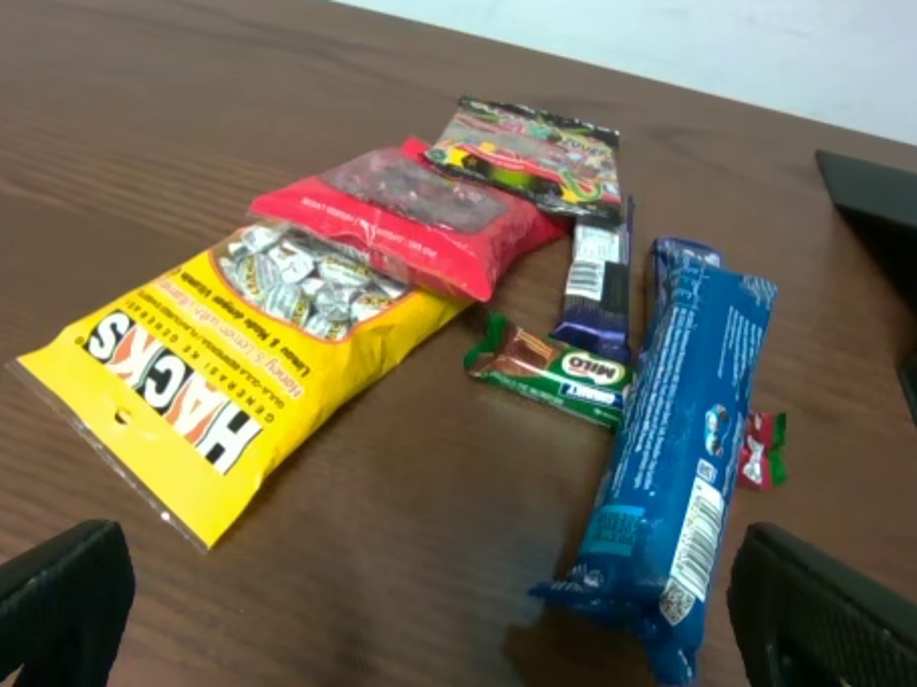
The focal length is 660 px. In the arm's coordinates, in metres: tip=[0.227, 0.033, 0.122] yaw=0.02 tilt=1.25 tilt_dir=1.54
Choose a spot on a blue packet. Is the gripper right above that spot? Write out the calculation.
Blue packet: pixel (637, 579)
Spot straight below the gripper: below the image
Gap right in the image ≈ 0.081 m
Gap up in the image ≈ 0.043 m
Image right, in the arm's axes = (cos(yaw), sin(yaw)) = (cos(0.02), sin(0.02)) = (1.000, 0.020)
Image up, in the arm's axes = (-sin(yaw), cos(yaw)) = (-0.020, 1.000)
Move = gap right × image right + gap up × image up = 0.081 × (1.000, 0.020) + 0.043 × (-0.020, 1.000) = (0.080, 0.045) m
Goal = tip + move = (0.227, 0.033) + (0.080, 0.045) = (0.307, 0.078) m
Distance to move = √(0.080² + 0.045²) = 0.092 m
Lined up (within 0.02 m)? 0.092 ≥ 0.02, so no
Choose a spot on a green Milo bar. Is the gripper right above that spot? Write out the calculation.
Green Milo bar: pixel (575, 381)
Spot straight below the gripper: below the image
Gap right in the image ≈ 0.083 m
Gap up in the image ≈ 0.140 m
Image right, in the arm's axes = (cos(yaw), sin(yaw)) = (cos(0.02), sin(0.02)) = (1.000, 0.020)
Image up, in the arm's axes = (-sin(yaw), cos(yaw)) = (-0.020, 1.000)
Move = gap right × image right + gap up × image up = 0.083 × (1.000, 0.020) + 0.140 × (-0.020, 1.000) = (0.080, 0.142) m
Goal = tip + move = (0.227, 0.033) + (0.080, 0.142) = (0.307, 0.175) m
Distance to move = √(0.080² + 0.142²) = 0.163 m
Lined up (within 0.02 m)? 0.163 ≥ 0.02, so no
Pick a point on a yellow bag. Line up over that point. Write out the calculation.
Yellow bag: pixel (200, 375)
Spot straight below the gripper: below the image
Gap right in the image ≈ -0.070 m
Gap up in the image ≈ 0.118 m
Image right, in the arm's axes = (cos(yaw), sin(yaw)) = (cos(0.02), sin(0.02)) = (1.000, 0.020)
Image up, in the arm's axes = (-sin(yaw), cos(yaw)) = (-0.020, 1.000)
Move = gap right × image right + gap up × image up = -0.070 × (1.000, 0.020) + 0.118 × (-0.020, 1.000) = (-0.072, 0.117) m
Goal = tip + move = (0.227, 0.033) + (-0.072, 0.117) = (0.155, 0.150) m
Distance to move = √((-0.072)² + 0.117²) = 0.137 m
Already lined up (within 0.02 m)? 0.137 ≥ 0.02, so no
